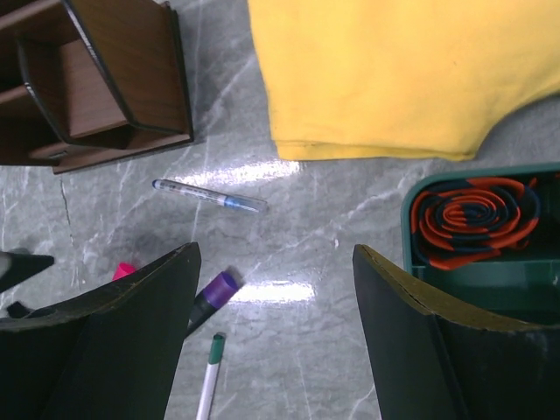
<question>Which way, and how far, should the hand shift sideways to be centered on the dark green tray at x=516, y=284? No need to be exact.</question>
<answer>Looks like 20 cm right.</answer>
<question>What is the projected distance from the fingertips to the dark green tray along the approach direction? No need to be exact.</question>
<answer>Something like 6 cm.</answer>
